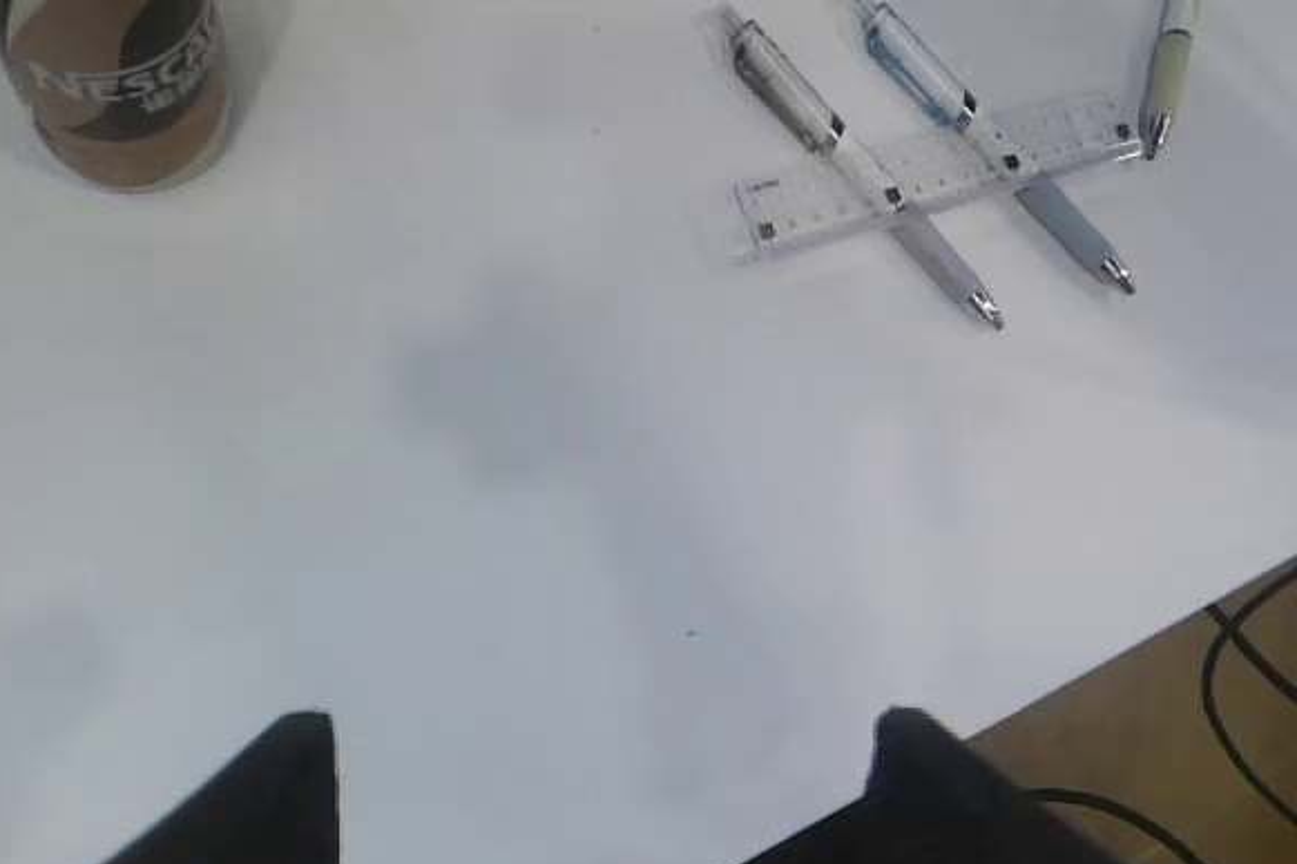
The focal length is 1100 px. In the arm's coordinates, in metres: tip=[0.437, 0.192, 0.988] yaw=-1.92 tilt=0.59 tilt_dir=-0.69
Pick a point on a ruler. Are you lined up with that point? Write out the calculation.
Ruler: pixel (940, 177)
Spot straight below the gripper: (433, 737)
Offset right in the image ~ 0.173 m
Offset up in the image ~ 0.196 m
Image right, in the arm's axes = (cos(yaw), sin(yaw)) = (cos(-1.92), sin(-1.92)) = (-0.342, -0.940)
Image up, in the arm's axes = (-sin(yaw), cos(yaw)) = (0.940, -0.342)
Move = offset right * image right + offset up * image up = 0.173 * (-0.342, -0.940) + 0.196 * (0.940, -0.342) = (0.125, -0.230) m
Goal = tip + move = (0.437, 0.192) + (0.125, -0.230) = (0.562, -0.038) m
Length of the move = sqrt(0.125**2 + (-0.230)**2) = 0.262 m
Lined up (within 0.02 m)? 0.262 >= 0.02, so no
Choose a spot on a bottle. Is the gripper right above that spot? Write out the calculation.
Bottle: pixel (114, 90)
Spot straight below the gripper: (433, 737)
Offset right in the image ~ -0.090 m
Offset up in the image ~ 0.161 m
Image right, in the arm's axes = (cos(yaw), sin(yaw)) = (cos(-1.92), sin(-1.92)) = (-0.342, -0.940)
Image up, in the arm's axes = (-sin(yaw), cos(yaw)) = (0.940, -0.342)
Move = offset right * image right + offset up * image up = -0.090 * (-0.342, -0.940) + 0.161 * (0.940, -0.342) = (0.182, 0.030) m
Goal = tip + move = (0.437, 0.192) + (0.182, 0.030) = (0.619, 0.222) m
Length of the move = sqrt(0.182**2 + 0.030**2) = 0.184 m
Lined up (within 0.02 m)? 0.184 >= 0.02, so no
